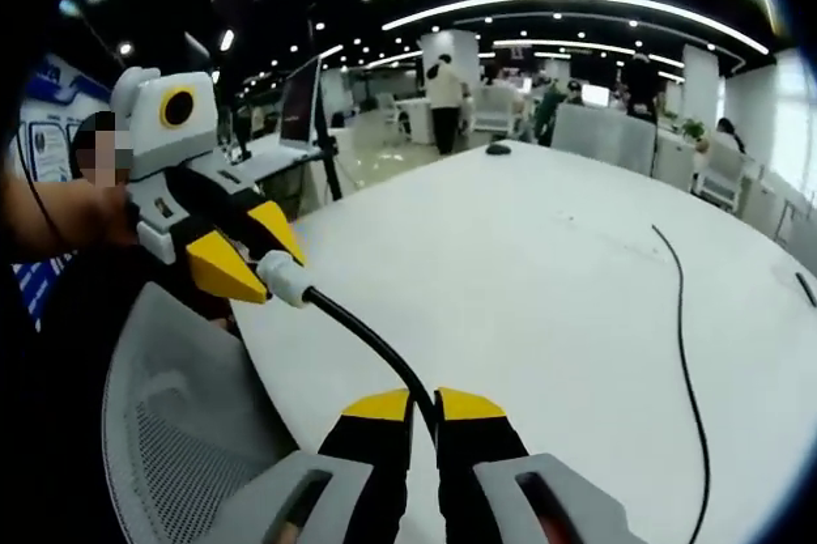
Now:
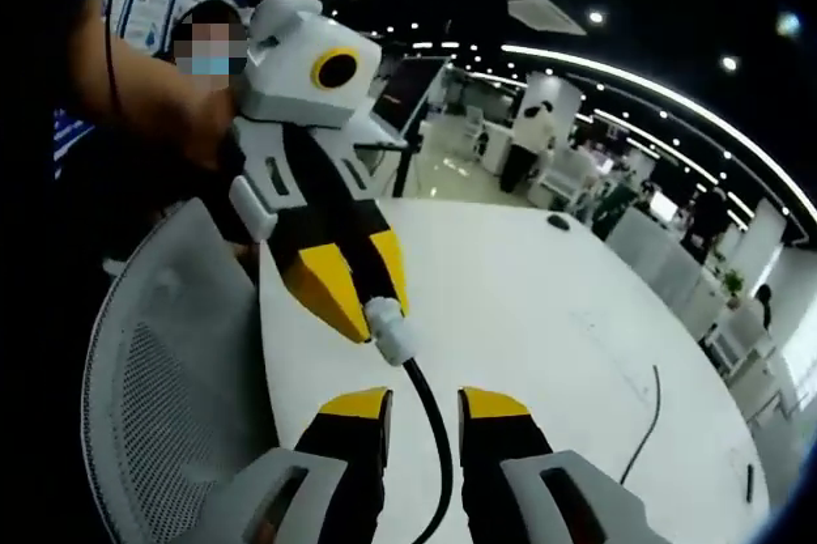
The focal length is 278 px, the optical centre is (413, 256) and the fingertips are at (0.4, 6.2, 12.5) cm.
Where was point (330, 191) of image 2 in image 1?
[207, 197]
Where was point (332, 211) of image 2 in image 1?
[212, 209]
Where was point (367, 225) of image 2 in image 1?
[245, 206]
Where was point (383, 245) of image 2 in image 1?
[261, 214]
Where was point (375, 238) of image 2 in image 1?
[253, 212]
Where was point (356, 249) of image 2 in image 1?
[237, 227]
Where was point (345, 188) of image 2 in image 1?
[222, 190]
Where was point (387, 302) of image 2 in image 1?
[271, 254]
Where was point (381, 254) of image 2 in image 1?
[260, 221]
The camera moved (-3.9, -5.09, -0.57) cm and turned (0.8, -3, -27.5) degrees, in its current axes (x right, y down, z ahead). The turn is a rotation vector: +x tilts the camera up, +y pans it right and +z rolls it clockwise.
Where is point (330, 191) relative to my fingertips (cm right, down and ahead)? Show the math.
In image 1: (207, 197)
Lens distortion: too large to triangulate
Depth ≈ 15.1 cm
Right of the camera ≈ -4.8 cm
Down from the camera ≈ -3.7 cm
Offset = (right, down, depth) − fingertips = (-4.8, -3.7, 15.1) − (0.4, 6.2, 12.5) = (-5.2, -9.9, 2.6) cm
Would closing now pinch that exact spot? no
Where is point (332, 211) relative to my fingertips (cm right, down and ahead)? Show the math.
In image 1: (212, 209)
Lens distortion: too large to triangulate
Depth ≈ 14.9 cm
Right of the camera ≈ -4.5 cm
Down from the camera ≈ -2.5 cm
Offset = (right, down, depth) − fingertips = (-4.5, -2.5, 14.9) − (0.4, 6.2, 12.5) = (-4.9, -8.7, 2.4) cm
Would closing now pinch that exact spot? no
